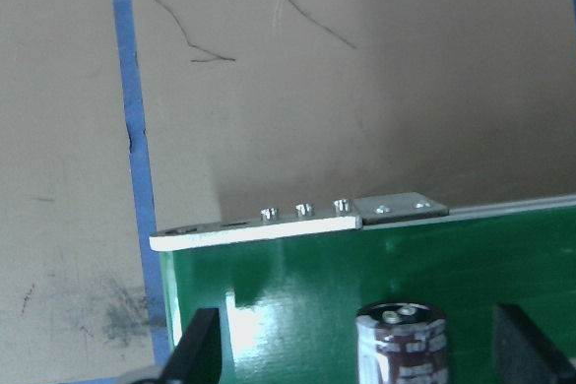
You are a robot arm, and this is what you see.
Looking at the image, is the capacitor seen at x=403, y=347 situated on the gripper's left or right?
right
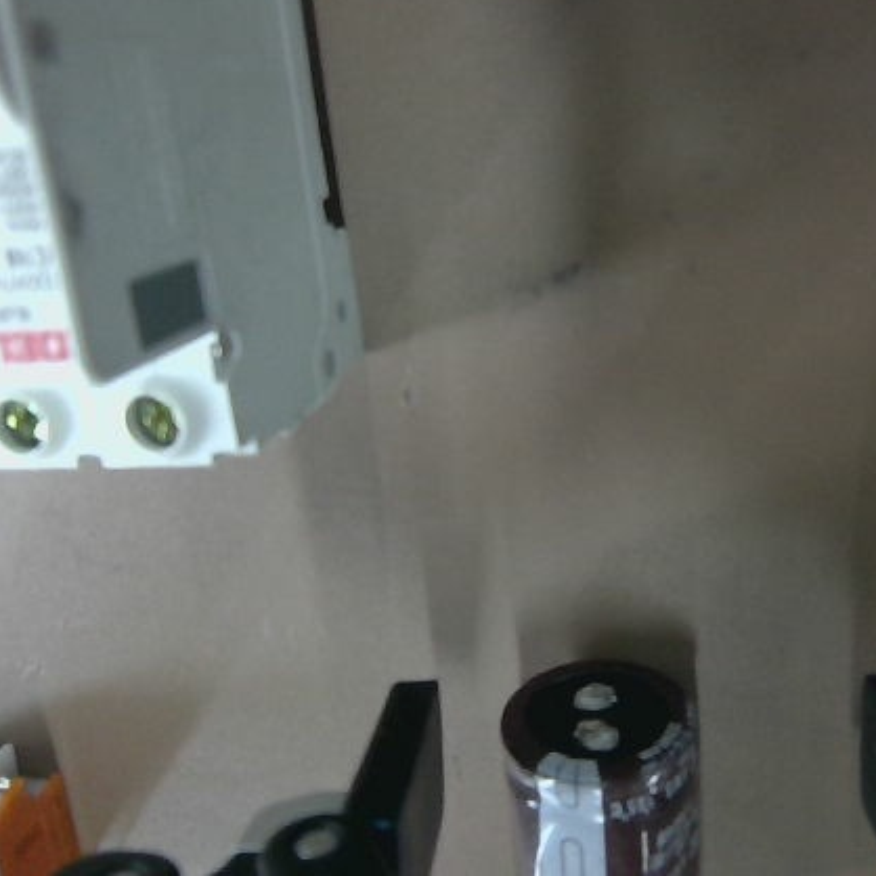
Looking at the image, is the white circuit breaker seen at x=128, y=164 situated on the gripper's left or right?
left
